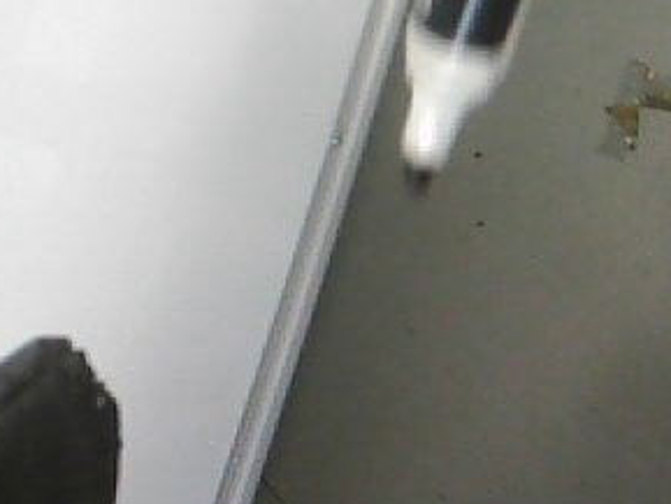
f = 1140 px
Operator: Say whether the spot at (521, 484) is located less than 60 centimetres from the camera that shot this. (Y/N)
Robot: N
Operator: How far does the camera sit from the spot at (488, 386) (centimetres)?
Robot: 106.3 centimetres from the camera.
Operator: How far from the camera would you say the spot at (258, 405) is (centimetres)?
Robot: It's 43.8 centimetres away.
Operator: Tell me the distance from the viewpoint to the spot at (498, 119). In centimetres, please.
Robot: Close to 107.7 centimetres.
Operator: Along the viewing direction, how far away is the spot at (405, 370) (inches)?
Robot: The camera is 42.5 inches from the spot at (405, 370).
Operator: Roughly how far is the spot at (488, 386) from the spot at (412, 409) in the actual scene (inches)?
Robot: About 3.0 inches.
